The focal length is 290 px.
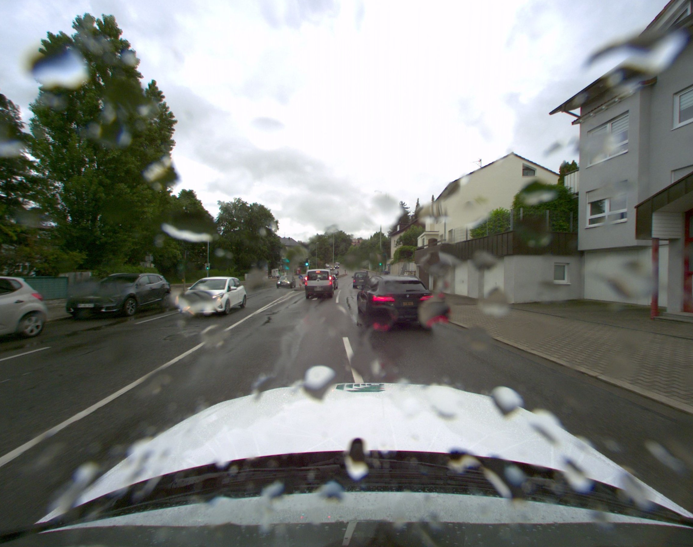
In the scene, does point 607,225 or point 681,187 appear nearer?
point 681,187

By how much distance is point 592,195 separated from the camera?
1307cm

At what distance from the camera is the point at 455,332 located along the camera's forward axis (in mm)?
7407

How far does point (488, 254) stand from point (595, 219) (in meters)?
4.84

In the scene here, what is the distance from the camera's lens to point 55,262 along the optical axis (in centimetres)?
1301

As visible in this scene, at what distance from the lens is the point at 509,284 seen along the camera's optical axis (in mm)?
13787

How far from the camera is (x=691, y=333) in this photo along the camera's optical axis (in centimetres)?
640

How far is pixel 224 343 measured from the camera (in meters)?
6.69

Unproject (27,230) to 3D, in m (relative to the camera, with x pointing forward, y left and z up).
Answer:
(12.53, 13.09, 1.75)

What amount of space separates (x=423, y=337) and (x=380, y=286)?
1.66 m

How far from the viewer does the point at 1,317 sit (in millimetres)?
7015

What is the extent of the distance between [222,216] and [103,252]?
1799 inches

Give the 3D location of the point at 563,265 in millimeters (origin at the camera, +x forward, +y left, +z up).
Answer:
(14774, -11205, 389)

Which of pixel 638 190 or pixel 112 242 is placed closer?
pixel 638 190

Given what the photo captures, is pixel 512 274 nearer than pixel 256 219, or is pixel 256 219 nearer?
pixel 512 274

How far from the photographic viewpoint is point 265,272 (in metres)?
63.7

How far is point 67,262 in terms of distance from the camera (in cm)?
1346

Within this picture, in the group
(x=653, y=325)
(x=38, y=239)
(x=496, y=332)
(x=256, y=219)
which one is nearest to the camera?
(x=496, y=332)

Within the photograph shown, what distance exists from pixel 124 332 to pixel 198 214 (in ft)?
192

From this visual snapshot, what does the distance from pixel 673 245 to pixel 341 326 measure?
10.2 metres

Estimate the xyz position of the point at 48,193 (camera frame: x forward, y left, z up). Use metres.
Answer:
(13.25, 12.96, 3.46)

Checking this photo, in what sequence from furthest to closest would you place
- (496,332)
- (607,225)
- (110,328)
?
(607,225)
(110,328)
(496,332)

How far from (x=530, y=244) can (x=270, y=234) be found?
221 feet
